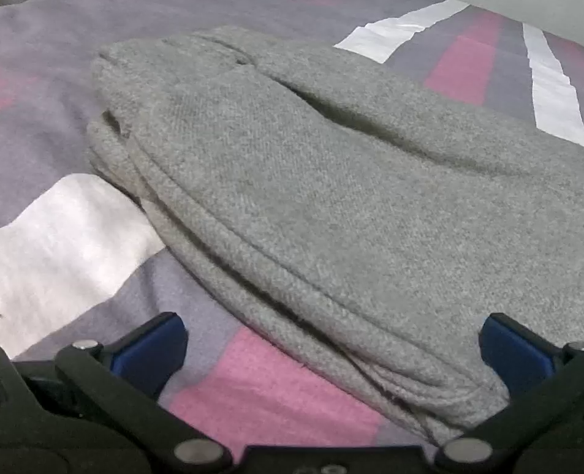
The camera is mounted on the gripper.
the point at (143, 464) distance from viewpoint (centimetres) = 6
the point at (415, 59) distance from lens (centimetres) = 40
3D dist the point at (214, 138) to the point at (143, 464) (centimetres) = 12
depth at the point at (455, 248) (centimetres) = 16
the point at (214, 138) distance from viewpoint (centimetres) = 16
